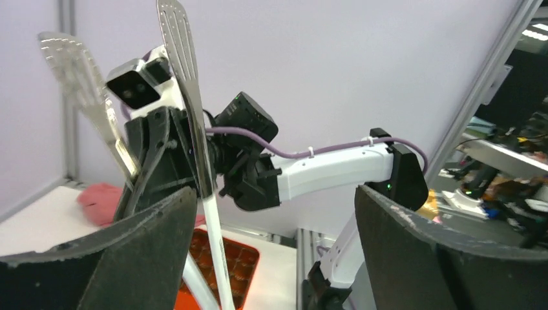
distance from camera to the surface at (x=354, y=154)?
412 millimeters

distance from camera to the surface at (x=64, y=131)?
789 millimeters

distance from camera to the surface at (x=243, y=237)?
806 millimeters

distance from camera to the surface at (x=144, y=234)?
92 millimeters

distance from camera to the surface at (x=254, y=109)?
342 millimeters

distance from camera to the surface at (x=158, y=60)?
280 millimeters

